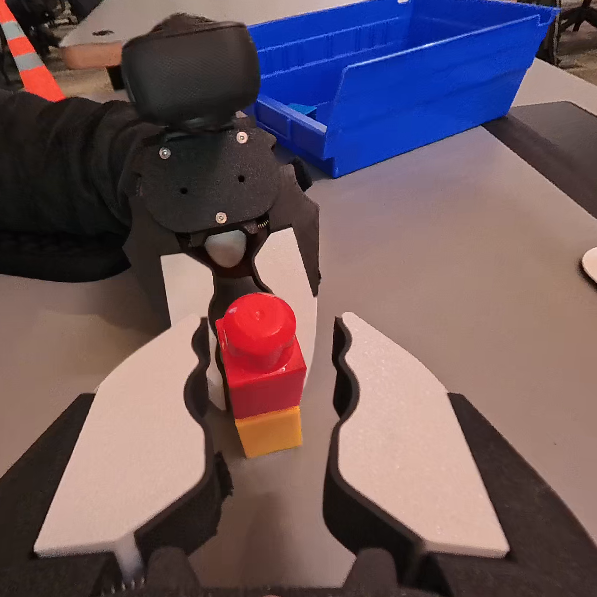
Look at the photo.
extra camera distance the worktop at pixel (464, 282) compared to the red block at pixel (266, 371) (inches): 6.5
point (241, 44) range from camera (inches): 5.2
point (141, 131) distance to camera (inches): 11.3
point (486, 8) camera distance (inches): 20.8
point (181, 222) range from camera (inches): 8.2
